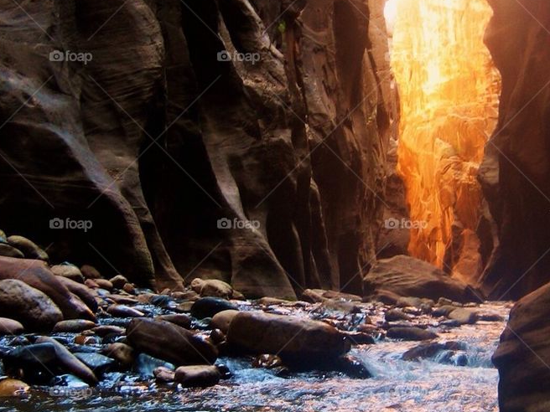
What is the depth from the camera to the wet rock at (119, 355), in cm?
684.8
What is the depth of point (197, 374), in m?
6.672
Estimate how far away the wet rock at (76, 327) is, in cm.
754.7
